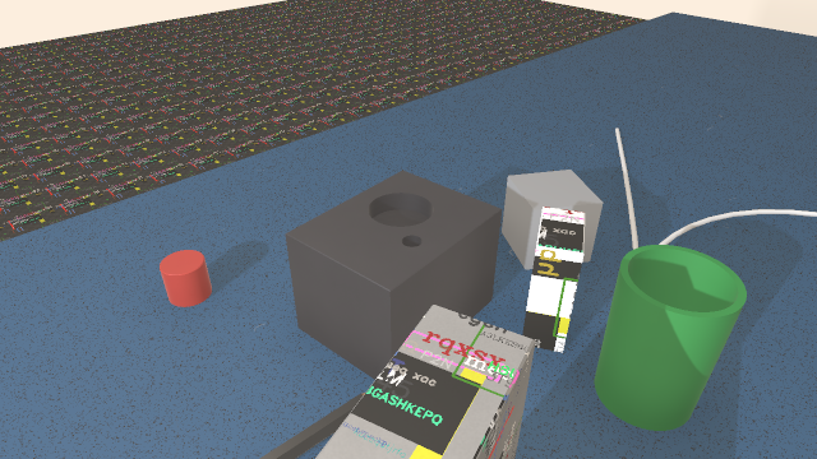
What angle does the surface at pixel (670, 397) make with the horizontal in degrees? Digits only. 88
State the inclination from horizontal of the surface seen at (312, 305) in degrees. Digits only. 90
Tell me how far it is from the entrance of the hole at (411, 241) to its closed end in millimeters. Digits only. 7
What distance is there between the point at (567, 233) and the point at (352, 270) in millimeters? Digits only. 122
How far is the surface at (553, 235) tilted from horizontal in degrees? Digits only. 0
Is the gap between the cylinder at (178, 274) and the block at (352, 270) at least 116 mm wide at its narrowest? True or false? False.
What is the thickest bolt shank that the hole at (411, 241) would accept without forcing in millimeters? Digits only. 12
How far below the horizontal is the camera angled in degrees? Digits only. 33
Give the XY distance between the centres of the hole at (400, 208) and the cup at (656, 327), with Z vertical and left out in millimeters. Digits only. 158
